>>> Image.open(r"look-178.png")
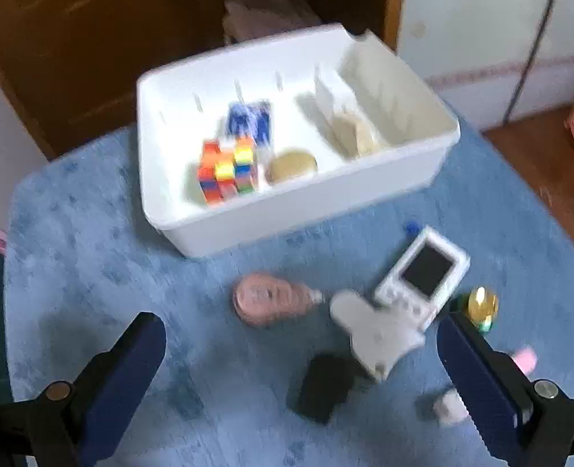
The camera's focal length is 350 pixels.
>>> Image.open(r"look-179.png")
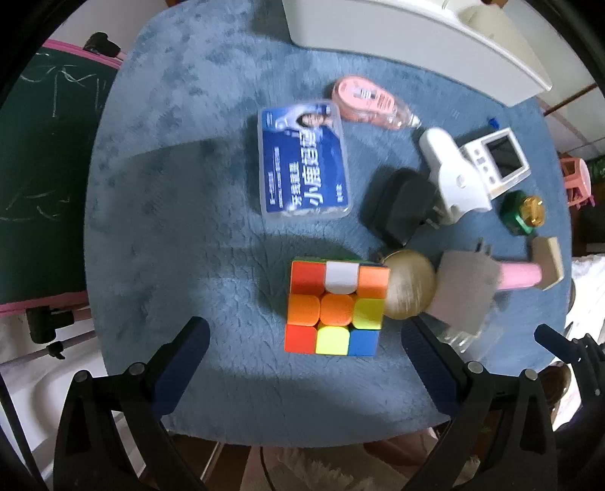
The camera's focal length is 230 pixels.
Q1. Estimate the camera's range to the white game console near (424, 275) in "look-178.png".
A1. 291 mm

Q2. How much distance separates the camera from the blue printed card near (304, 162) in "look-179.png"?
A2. 138 mm

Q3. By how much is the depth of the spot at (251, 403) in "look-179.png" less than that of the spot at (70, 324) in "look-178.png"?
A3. 134 mm

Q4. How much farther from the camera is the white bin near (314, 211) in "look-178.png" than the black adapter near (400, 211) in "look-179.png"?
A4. 182 mm

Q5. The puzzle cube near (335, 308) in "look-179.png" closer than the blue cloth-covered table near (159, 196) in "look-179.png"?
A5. Yes

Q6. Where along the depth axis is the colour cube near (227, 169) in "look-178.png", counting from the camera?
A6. 326 mm

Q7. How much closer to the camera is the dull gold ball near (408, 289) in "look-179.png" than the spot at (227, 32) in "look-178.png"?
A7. 938 mm

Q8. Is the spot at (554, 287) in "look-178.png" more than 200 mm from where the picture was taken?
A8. Yes

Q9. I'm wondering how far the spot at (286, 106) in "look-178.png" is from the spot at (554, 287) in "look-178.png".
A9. 396 mm

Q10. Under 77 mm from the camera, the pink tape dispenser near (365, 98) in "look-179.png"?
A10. No

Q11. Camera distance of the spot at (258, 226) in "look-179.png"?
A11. 172 mm

